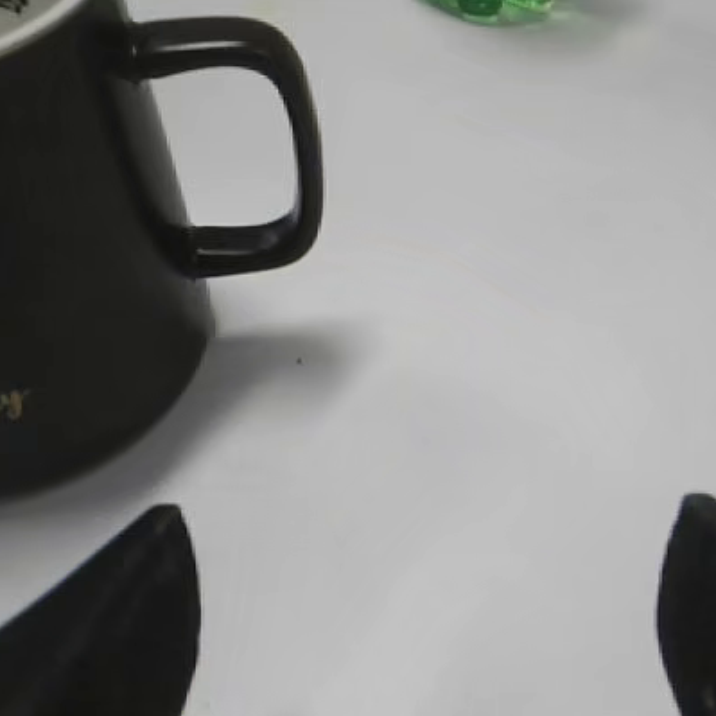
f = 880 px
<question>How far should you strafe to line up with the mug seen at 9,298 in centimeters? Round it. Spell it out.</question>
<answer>seven centimetres left</answer>
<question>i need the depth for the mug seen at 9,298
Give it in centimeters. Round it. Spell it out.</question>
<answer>fifteen centimetres</answer>
